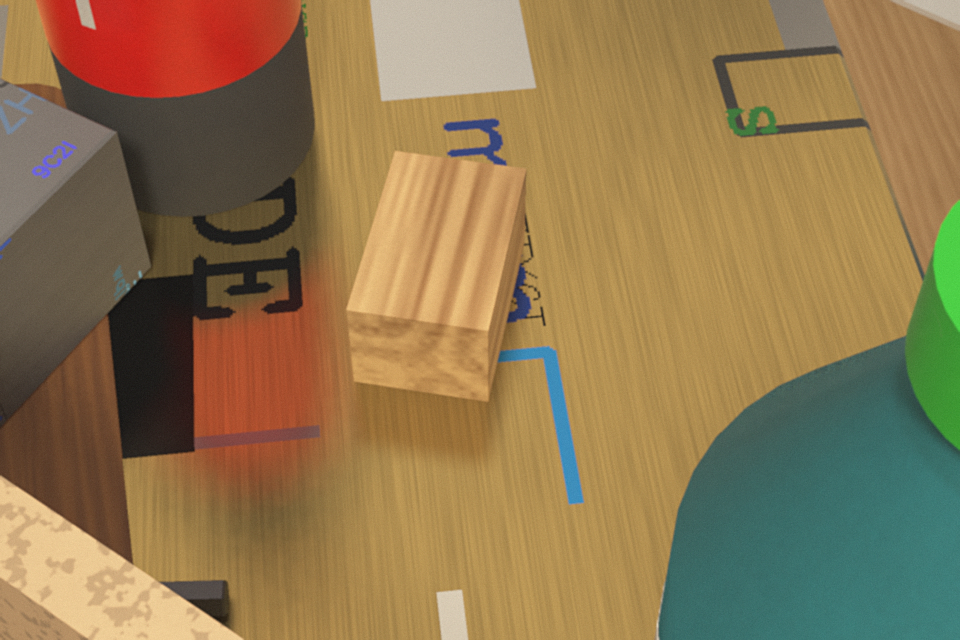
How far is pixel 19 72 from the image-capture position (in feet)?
1.406

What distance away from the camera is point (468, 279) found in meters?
0.351

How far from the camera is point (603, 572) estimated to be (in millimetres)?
336

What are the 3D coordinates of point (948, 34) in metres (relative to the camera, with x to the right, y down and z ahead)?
(0.472, -0.287, 1.640)

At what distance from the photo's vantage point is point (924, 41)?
163.3 cm

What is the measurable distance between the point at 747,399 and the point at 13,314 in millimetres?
160

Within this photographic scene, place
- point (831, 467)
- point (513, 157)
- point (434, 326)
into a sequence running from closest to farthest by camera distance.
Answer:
point (831, 467) → point (434, 326) → point (513, 157)

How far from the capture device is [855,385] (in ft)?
0.573

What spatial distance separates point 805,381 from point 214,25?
0.199m

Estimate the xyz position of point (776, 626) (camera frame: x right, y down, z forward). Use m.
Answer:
(0.032, 0.033, 0.174)

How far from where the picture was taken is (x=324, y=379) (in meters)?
0.366

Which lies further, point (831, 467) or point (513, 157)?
point (513, 157)

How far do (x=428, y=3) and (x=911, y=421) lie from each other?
0.305 m

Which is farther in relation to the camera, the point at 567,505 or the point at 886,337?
the point at 886,337

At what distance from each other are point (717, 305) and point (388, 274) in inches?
3.15

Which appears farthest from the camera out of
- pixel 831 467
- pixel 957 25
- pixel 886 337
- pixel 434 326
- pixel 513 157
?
pixel 957 25

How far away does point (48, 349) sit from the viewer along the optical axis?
36.2 cm

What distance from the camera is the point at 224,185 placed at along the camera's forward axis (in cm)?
39.1

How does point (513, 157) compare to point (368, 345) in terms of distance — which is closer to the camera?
point (368, 345)

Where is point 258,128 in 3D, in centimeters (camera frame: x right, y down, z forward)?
(-5.2, -4.5, 38.4)

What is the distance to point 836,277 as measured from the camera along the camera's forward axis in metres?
0.384

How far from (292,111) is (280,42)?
23mm

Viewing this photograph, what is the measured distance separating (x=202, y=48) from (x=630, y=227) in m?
0.111
